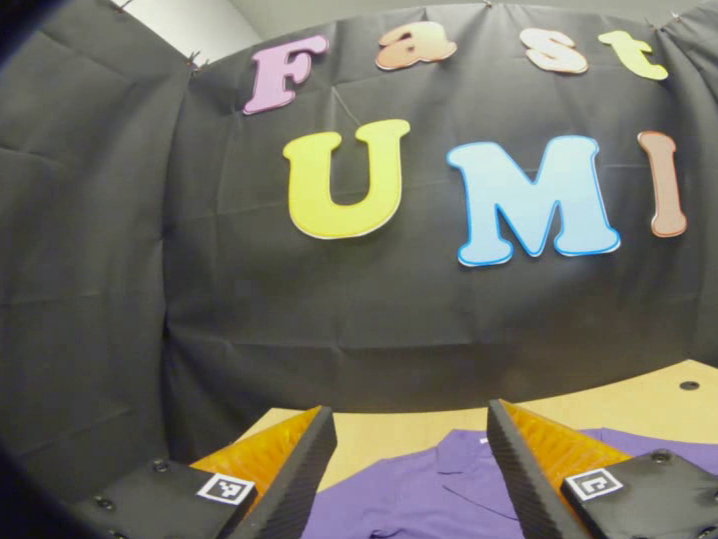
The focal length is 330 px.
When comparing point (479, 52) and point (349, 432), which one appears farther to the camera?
point (479, 52)

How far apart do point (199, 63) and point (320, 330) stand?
1.619 metres

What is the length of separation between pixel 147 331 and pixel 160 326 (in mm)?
69

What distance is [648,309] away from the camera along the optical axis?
56.5 centimetres

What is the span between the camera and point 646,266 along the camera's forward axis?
56.4 centimetres

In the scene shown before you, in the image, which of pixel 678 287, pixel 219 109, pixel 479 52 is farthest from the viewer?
pixel 219 109

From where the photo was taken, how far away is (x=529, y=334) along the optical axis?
65.6 cm

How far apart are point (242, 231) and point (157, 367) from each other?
655 millimetres

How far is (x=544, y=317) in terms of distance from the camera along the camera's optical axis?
0.645 m

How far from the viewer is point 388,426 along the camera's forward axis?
638mm

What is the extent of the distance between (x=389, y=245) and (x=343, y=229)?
0.140 m

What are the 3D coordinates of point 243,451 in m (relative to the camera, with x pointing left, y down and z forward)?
(0.048, 0.079, 0.100)

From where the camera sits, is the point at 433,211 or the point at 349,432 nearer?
the point at 349,432

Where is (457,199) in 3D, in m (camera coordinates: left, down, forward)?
(-0.236, -0.193, 0.729)

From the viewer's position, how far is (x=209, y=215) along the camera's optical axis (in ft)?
3.270

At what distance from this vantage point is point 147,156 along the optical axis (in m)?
0.992

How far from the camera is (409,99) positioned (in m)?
0.808
